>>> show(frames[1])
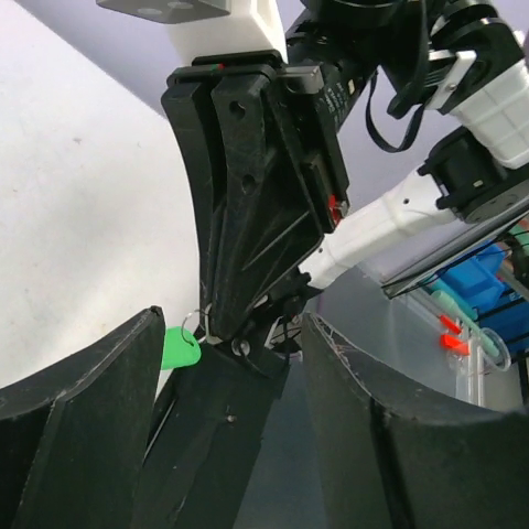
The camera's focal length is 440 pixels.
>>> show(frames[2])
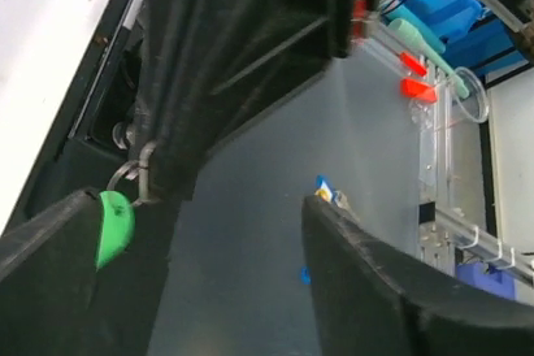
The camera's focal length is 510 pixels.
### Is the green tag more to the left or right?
Left

